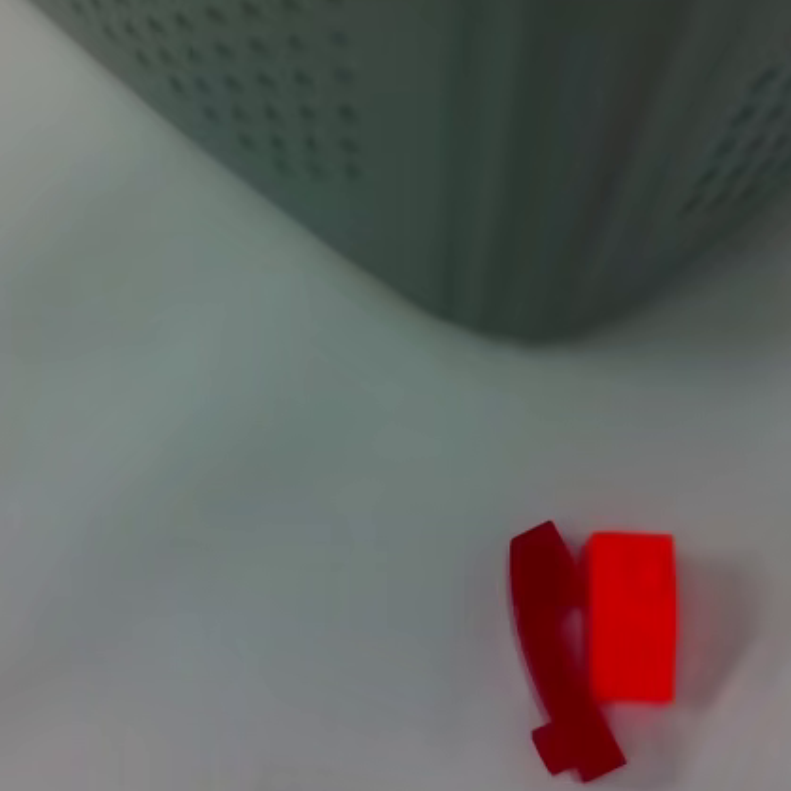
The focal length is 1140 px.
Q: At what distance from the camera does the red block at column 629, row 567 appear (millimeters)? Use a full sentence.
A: The distance between the lens and the red block at column 629, row 567 is 228 millimeters.
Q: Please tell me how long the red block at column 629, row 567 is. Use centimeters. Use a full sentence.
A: Physically, the red block at column 629, row 567 is about 3.2 centimeters in length.
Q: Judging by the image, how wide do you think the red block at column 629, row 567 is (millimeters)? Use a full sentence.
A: The physical width of the red block at column 629, row 567 comes out to 17 millimeters.
